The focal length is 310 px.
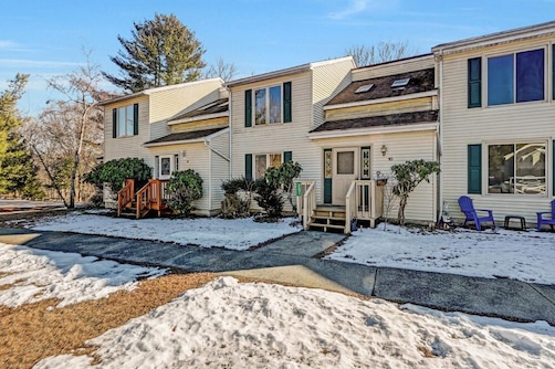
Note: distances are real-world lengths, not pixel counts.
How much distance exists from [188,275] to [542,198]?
959 cm

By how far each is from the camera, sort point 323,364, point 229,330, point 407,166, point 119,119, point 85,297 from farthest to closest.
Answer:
point 119,119, point 407,166, point 85,297, point 229,330, point 323,364

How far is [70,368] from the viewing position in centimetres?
288

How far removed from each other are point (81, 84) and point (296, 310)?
20224mm

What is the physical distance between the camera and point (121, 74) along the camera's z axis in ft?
84.7

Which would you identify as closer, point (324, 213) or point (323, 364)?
point (323, 364)

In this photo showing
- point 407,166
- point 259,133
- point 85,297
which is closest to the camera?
point 85,297

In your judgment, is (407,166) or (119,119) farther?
(119,119)

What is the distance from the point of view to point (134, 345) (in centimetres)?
321

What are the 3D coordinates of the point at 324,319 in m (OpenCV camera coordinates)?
(0.54, 1.56, 3.65)

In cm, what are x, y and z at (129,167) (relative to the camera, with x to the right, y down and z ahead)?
(-688, -83, 1412)

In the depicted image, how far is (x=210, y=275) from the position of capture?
536cm

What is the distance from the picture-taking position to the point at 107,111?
16.3 m

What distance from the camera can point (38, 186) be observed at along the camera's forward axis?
58.1 feet

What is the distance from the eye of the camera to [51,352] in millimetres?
3167

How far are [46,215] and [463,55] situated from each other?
1741 cm

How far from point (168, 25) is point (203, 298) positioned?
1064 inches

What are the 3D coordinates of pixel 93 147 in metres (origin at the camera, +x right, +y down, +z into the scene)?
(-14.68, -2.99, 24.06)

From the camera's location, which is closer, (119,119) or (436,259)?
(436,259)

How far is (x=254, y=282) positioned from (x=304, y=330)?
1.73 metres

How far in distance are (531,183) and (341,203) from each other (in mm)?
5426

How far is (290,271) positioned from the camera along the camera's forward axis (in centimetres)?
557

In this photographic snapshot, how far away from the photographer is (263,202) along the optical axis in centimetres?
1111
